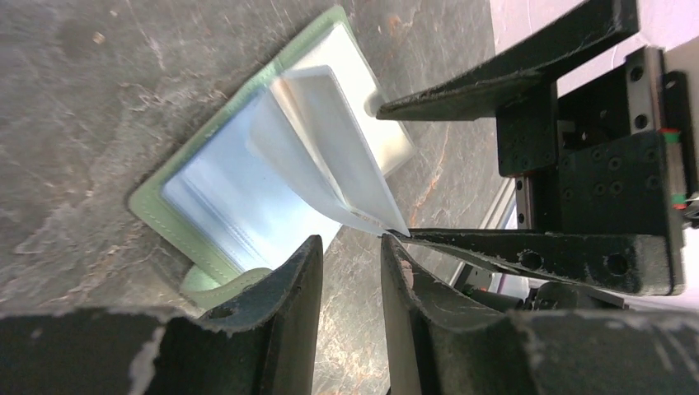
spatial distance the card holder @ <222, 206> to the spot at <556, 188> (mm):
171
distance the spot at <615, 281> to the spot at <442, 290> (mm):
87
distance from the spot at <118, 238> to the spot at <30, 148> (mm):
40
